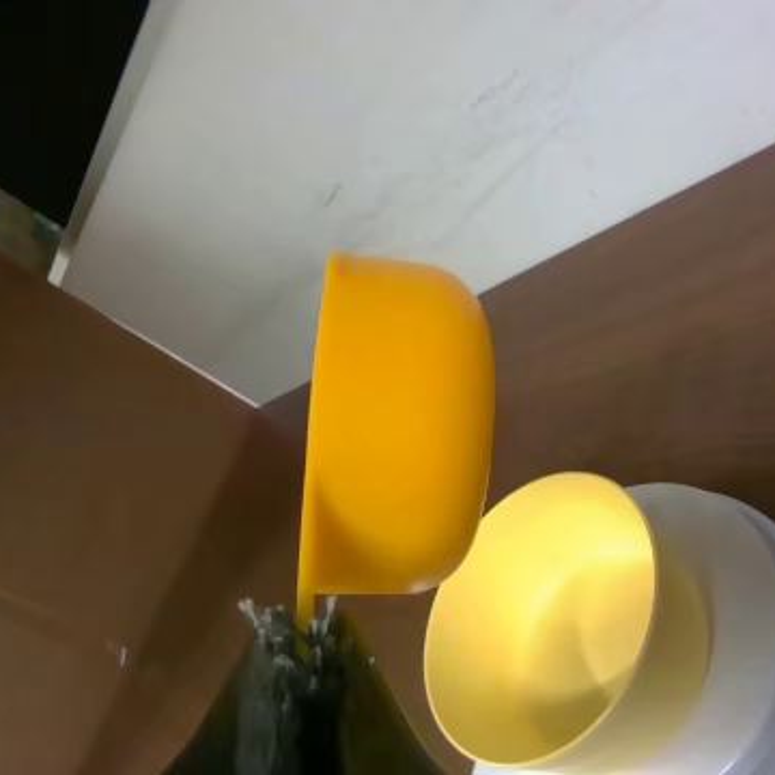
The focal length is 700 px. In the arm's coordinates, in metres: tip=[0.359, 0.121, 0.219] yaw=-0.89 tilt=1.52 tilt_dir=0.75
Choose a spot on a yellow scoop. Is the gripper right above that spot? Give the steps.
Yellow scoop: at (401, 405)
Spot straight below the gripper: right of the picture
Gap right in the picture ≈ 0.026 m (measured in the arm's xy plane; from this camera angle, the point appears left of the landing spot)
Gap up in the picture ≈ 0.024 m
Picture right, in the arm's axes = (cos(yaw), sin(yaw)) = (cos(-0.89), sin(-0.89)) = (0.629, -0.777)
Picture up, in the arm's axes = (-sin(yaw), cos(yaw)) = (0.777, 0.629)
Move = gap right * picture right + gap up * picture up = 0.026 * (0.629, -0.777) + 0.024 * (0.777, 0.629) = (0.035, -0.005) m
Goal = tip + move = (0.359, 0.121) + (0.035, -0.005) = (0.394, 0.116) m
Length of the move = sqrt(0.035^2 + (-0.005)^2) = 0.035 m
Lined up (within 0.02 m)? 0.035 >= 0.02, so no
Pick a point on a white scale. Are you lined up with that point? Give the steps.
White scale: at (765, 720)
Spot straight below the gripper: right of the picture
Gap right in the picture ≈ -0.013 m
Gap up in the picture ≈ 0.080 m
Picture right, in the arm's axes = (cos(yaw), sin(yaw)) = (cos(-0.89), sin(-0.89)) = (0.629, -0.777)
Picture up, in the arm's axes = (-sin(yaw), cos(yaw)) = (0.777, 0.629)
Move = gap right * picture right + gap up * picture up = -0.013 * (0.629, -0.777) + 0.080 * (0.777, 0.629) = (0.054, 0.060) m
Goal = tip + move = (0.359, 0.121) + (0.054, 0.060) = (0.413, 0.181) m
Length of the move = sqrt(0.054^2 + 0.060^2) = 0.081 m
Lined up (within 0.02 m)? 0.081 >= 0.02, so no
